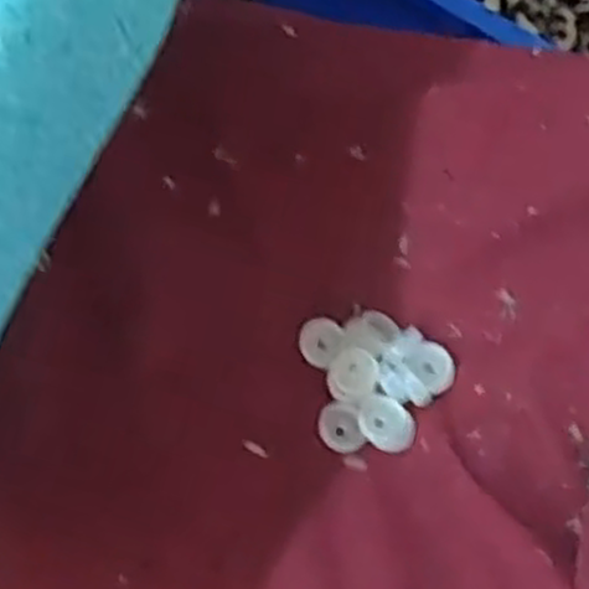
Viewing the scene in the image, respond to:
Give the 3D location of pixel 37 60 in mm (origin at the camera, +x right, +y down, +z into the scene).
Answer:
(-51, -47, 184)

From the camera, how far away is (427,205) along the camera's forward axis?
1.134ft

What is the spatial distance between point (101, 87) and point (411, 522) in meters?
0.191

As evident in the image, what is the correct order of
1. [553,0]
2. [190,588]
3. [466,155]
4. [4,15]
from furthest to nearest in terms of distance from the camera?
[553,0], [466,155], [190,588], [4,15]

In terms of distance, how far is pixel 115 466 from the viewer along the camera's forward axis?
317mm

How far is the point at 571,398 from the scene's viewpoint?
13.15 inches

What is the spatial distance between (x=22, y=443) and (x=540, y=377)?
178 mm

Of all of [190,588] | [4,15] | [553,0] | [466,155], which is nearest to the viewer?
[4,15]

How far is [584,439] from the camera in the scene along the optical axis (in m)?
0.333

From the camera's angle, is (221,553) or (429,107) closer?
(221,553)

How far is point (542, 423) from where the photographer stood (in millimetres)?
335

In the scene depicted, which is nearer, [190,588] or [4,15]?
[4,15]

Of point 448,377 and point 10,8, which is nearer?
point 10,8

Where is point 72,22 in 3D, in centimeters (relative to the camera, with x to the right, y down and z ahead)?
(-4.6, -5.6, 19.0)

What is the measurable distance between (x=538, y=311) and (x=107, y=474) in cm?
15.7

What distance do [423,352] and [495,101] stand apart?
0.309ft

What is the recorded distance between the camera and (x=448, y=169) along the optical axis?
34.3 cm

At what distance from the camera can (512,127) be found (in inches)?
13.29

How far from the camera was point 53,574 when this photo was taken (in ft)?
1.034

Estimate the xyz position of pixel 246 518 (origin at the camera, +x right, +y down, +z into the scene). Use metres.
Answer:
(-0.016, 0.074, 0.316)

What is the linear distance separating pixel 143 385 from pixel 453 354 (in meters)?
0.113

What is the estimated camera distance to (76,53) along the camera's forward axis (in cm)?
19.3

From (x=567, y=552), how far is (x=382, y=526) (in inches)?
2.33
